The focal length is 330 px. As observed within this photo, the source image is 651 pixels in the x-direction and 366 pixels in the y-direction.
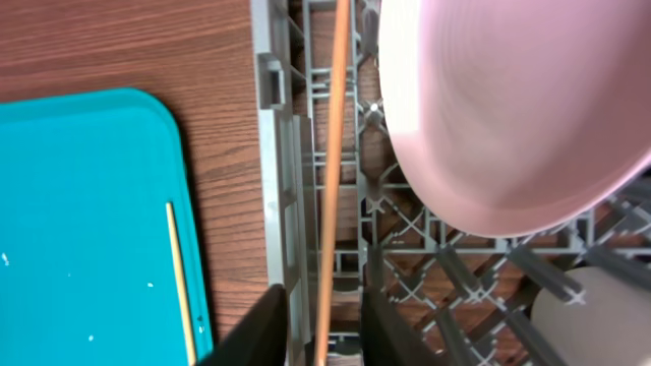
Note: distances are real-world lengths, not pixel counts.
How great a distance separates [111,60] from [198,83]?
8.6 cm

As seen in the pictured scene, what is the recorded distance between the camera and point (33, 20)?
0.298 meters

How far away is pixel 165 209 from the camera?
0.976 feet

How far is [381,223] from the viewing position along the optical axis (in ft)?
0.872

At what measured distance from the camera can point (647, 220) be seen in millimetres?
224

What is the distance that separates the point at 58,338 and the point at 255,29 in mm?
367

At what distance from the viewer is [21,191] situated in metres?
0.316

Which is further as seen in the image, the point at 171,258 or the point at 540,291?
the point at 171,258

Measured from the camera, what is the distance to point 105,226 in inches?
12.12

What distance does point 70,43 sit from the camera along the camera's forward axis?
0.296 metres

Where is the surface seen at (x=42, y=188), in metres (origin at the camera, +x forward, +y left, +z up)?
(0.313, 0.269, -0.007)

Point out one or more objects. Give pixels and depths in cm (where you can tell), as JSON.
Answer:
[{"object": "pink plate", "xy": [509, 113]}, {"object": "pale round dish", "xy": [610, 315], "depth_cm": 18.9}, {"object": "grey dishwasher rack", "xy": [273, 153], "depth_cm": 17.9}, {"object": "wooden chopstick", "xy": [335, 153]}]

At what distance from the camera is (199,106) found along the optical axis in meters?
0.285

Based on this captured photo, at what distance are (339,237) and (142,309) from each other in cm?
20.4

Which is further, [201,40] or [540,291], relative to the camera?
[201,40]

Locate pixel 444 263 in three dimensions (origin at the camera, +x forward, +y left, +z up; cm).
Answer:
(23.1, -8.5, -5.8)

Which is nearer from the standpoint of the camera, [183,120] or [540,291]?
[540,291]

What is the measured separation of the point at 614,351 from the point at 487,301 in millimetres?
91
